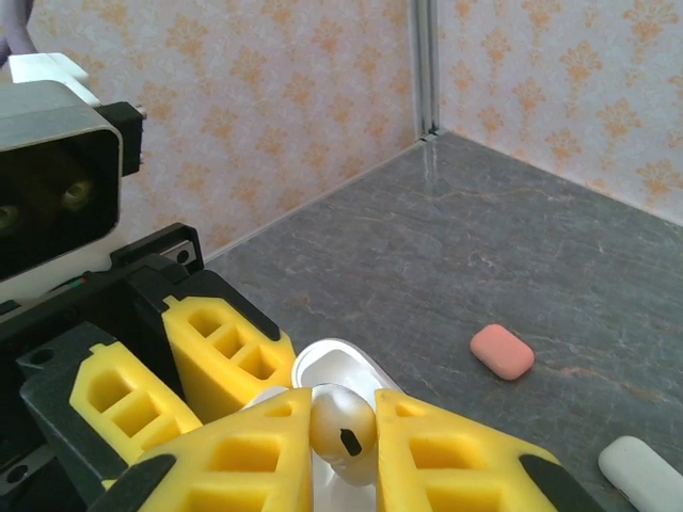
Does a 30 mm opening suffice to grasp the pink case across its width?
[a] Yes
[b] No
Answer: [b] No
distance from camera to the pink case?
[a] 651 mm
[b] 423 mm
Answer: [b] 423 mm
